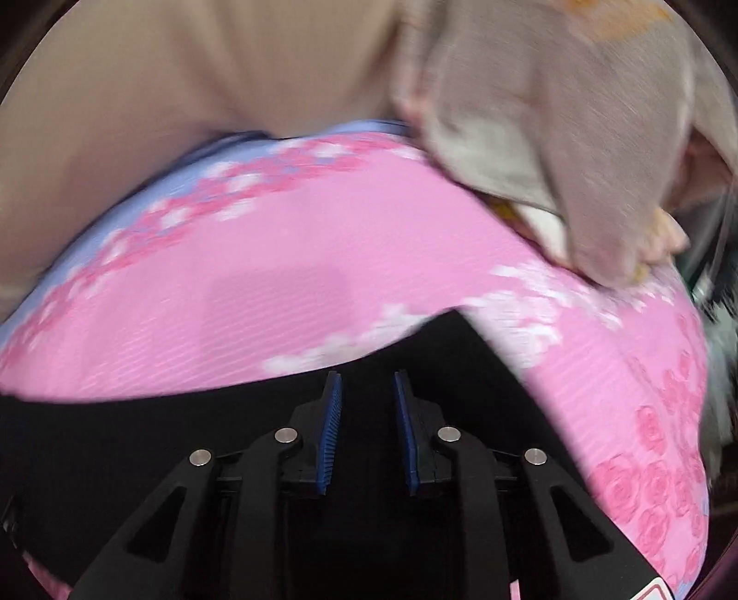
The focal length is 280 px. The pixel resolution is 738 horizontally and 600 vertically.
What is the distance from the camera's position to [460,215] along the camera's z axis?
257mm

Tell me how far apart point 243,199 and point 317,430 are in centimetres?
31.8

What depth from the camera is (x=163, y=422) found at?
0.153 m

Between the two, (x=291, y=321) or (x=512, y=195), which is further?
(x=512, y=195)

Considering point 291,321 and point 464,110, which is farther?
point 464,110

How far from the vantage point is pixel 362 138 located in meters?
0.350

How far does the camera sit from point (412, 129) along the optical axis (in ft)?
1.100

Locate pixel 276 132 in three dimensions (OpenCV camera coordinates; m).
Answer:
(-0.123, -0.238, 0.313)

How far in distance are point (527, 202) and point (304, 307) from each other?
0.783ft

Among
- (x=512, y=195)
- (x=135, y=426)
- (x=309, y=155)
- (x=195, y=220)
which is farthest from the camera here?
(x=309, y=155)

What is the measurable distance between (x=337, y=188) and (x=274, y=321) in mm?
176

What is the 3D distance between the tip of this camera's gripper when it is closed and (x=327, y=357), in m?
0.061

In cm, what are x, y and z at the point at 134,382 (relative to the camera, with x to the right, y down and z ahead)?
(-20.3, 6.2, 18.0)

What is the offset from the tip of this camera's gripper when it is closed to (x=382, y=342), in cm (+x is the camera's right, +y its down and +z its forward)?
(0.8, -1.6, 5.6)

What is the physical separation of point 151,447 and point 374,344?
17.9 centimetres

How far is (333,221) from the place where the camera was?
0.265 metres

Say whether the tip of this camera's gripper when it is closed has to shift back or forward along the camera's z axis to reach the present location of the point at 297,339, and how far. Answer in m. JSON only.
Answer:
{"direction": "forward", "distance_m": 0.064}

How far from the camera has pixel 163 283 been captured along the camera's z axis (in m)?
0.247

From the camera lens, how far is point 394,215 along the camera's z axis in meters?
0.263

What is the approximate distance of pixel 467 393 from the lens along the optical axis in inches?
5.54

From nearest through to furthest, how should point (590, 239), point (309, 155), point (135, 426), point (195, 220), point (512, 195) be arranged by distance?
point (135, 426)
point (590, 239)
point (512, 195)
point (195, 220)
point (309, 155)

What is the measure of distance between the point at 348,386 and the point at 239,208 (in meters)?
0.261

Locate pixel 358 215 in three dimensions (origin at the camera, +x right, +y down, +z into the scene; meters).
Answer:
(-0.010, -0.092, 0.266)

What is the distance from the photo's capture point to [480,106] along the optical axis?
0.217 m

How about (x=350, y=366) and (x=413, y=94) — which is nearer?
(x=350, y=366)

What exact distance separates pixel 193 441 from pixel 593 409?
0.257 metres

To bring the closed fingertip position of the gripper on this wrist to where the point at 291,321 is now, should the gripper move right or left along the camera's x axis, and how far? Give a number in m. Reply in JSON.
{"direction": "left", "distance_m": 0.057}
